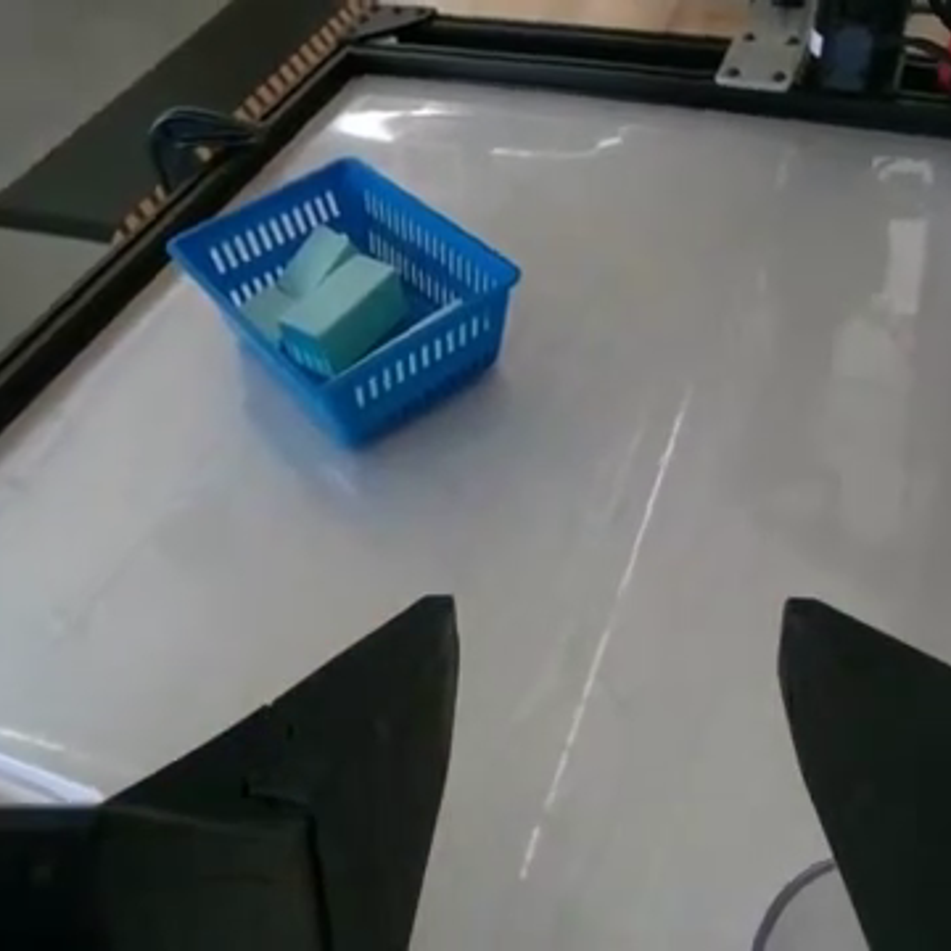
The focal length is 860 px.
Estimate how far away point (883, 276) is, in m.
0.460
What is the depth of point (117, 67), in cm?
259.6
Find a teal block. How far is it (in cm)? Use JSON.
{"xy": [328, 249], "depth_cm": 45.9}
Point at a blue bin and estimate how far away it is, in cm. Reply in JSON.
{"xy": [233, 252], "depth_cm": 45.4}
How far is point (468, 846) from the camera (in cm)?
29.1
